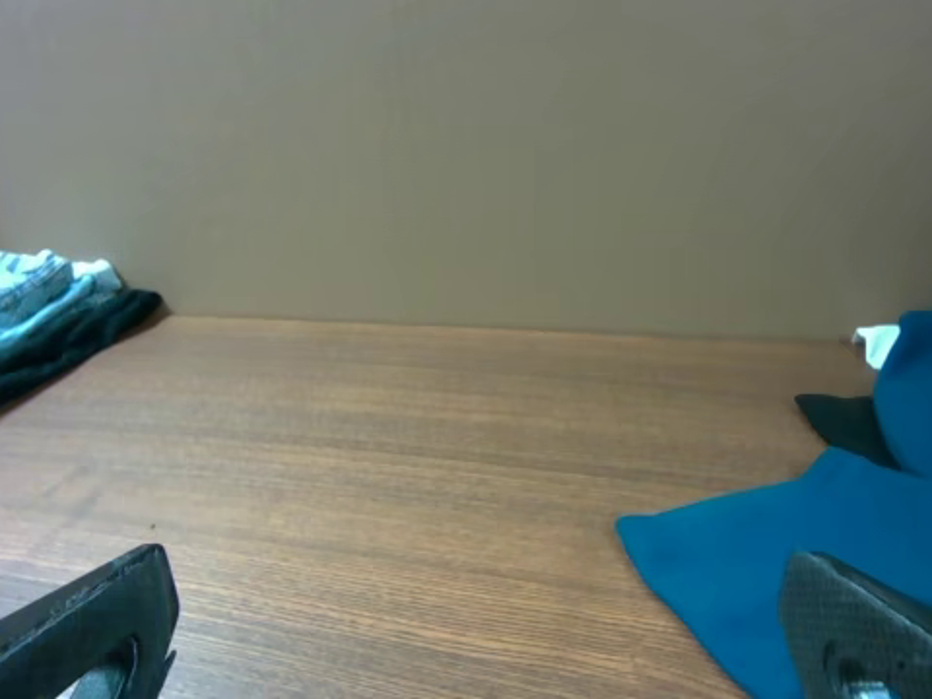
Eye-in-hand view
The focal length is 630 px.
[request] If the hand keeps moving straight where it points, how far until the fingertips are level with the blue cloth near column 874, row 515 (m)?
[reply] ~0.220 m.
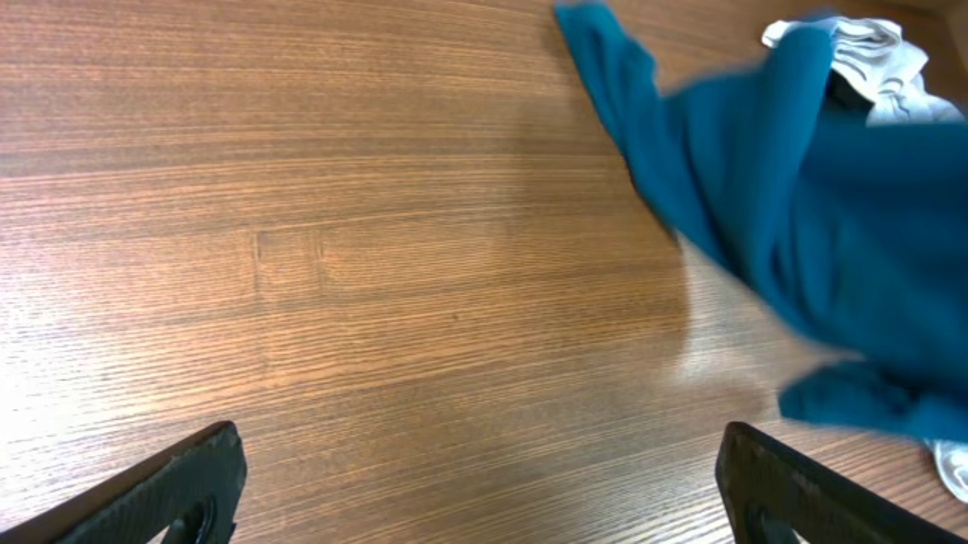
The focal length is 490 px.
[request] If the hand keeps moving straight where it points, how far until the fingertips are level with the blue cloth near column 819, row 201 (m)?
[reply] ~0.222 m.
